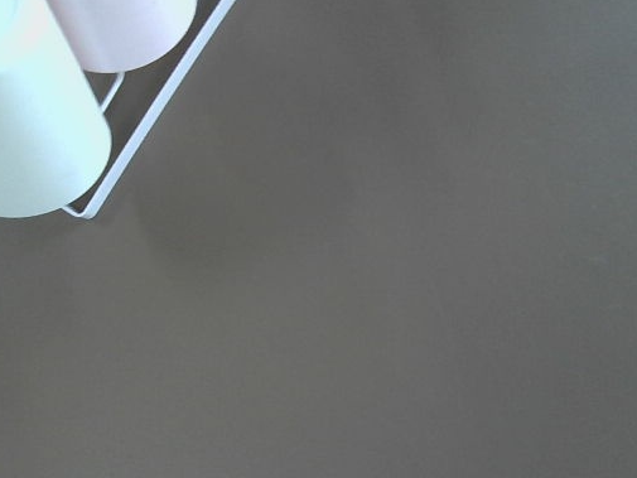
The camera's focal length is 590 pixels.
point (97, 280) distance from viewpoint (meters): 0.355
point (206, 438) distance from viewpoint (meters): 0.350
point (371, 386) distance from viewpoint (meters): 0.349
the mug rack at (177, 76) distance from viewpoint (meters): 0.356
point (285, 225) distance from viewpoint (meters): 0.353
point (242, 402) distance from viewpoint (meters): 0.351
